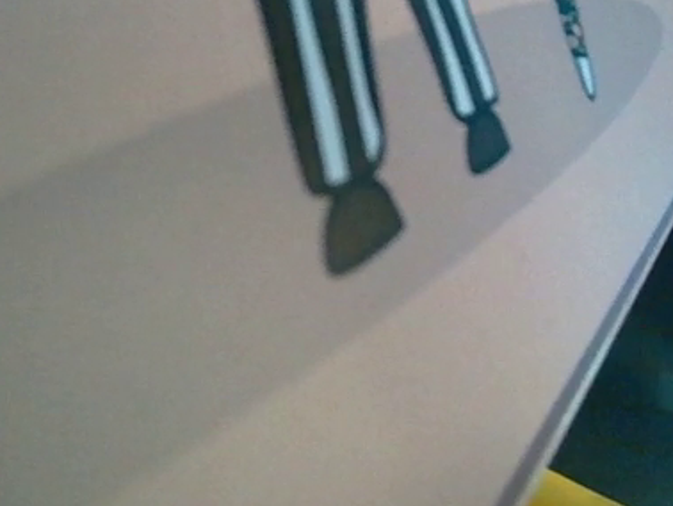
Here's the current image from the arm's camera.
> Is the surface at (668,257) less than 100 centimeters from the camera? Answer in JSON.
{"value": true}
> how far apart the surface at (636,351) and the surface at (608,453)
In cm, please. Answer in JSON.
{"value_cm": 10.4}
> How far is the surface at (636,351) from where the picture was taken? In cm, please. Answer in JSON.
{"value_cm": 63.2}
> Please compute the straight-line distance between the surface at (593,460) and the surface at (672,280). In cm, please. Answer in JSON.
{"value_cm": 19.0}
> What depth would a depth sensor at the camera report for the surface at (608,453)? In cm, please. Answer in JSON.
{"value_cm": 66.2}
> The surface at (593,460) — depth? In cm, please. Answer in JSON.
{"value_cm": 66.9}
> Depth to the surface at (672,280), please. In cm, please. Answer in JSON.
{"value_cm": 60.8}
